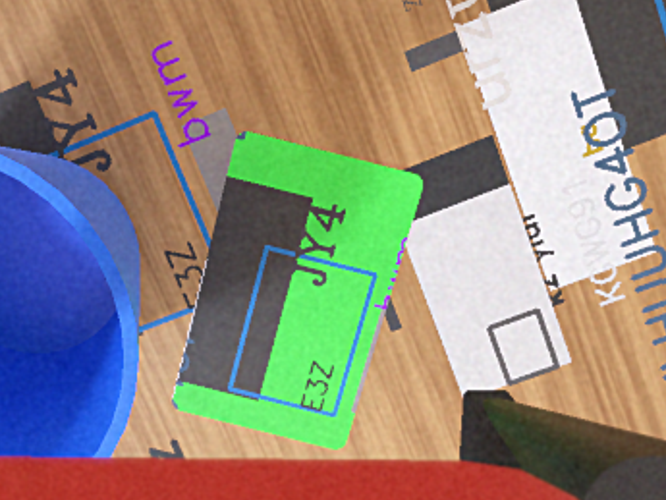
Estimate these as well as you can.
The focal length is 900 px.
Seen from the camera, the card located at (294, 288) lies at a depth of 26.0 cm.
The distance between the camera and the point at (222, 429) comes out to 27.0 cm.
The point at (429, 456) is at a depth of 27.4 cm.
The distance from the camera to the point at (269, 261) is 25.8 cm.
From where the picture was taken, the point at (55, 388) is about 23.6 cm away.
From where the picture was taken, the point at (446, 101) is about 25.2 cm away.
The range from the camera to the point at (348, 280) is 26.1 cm.
